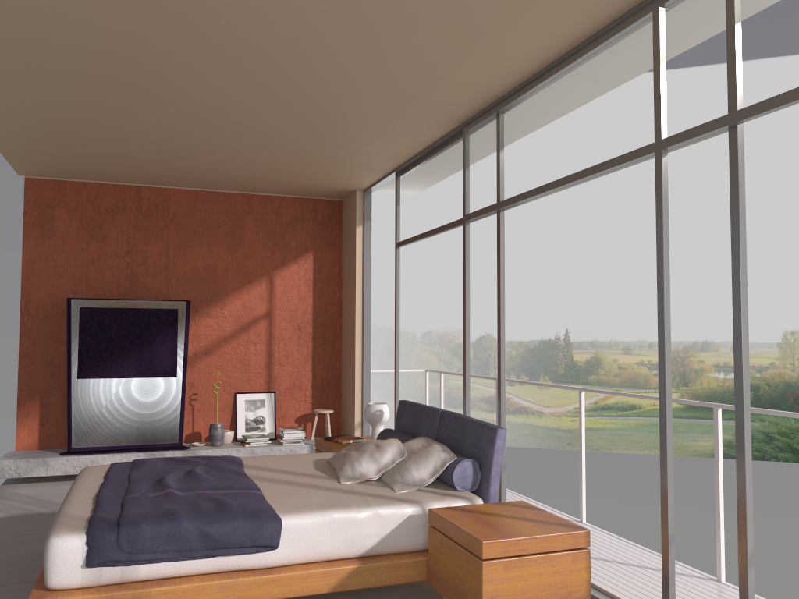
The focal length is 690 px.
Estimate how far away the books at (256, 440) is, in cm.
767.0
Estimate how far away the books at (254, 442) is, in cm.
768.1
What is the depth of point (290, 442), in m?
7.772
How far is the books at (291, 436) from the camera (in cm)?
778.5
